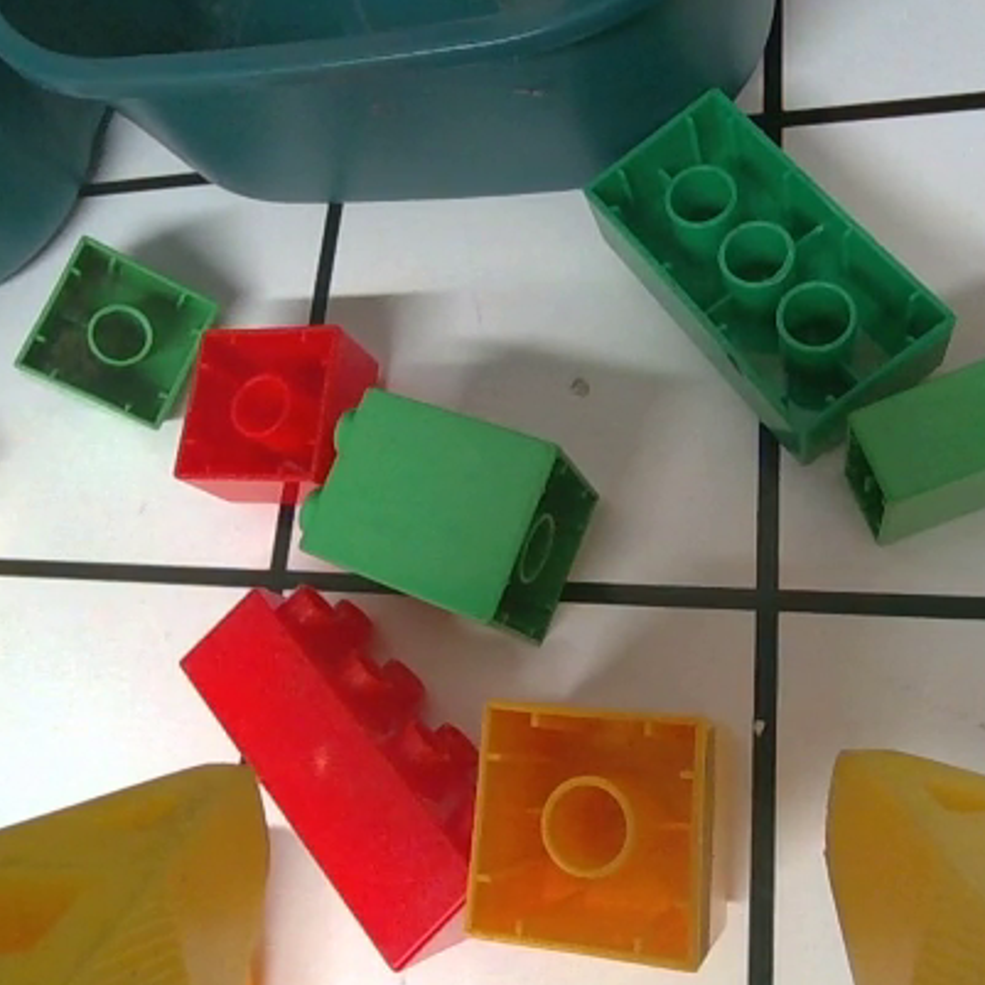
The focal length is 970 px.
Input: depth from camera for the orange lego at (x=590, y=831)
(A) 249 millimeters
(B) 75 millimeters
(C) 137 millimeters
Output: C
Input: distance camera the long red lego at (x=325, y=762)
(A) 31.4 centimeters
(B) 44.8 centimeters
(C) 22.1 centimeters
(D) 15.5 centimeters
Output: D
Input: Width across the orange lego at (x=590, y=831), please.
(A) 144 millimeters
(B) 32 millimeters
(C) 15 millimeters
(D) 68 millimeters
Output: B
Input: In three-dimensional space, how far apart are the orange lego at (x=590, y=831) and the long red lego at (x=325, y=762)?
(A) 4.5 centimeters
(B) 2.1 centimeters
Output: A
